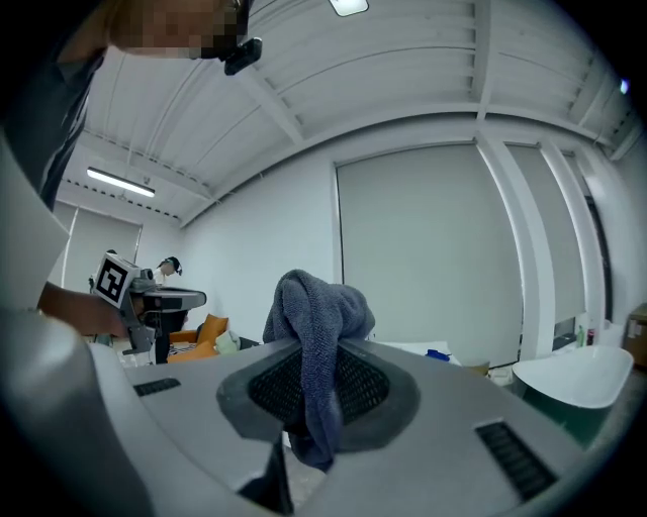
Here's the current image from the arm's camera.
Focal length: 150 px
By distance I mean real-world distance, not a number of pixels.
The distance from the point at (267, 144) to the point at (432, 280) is 218.4 cm.
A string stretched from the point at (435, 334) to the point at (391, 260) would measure 66.9 cm.
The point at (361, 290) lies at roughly 122.4 cm from the camera.
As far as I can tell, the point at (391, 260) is 115.5 cm from the camera.
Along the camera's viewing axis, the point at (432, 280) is 100.0 cm out.
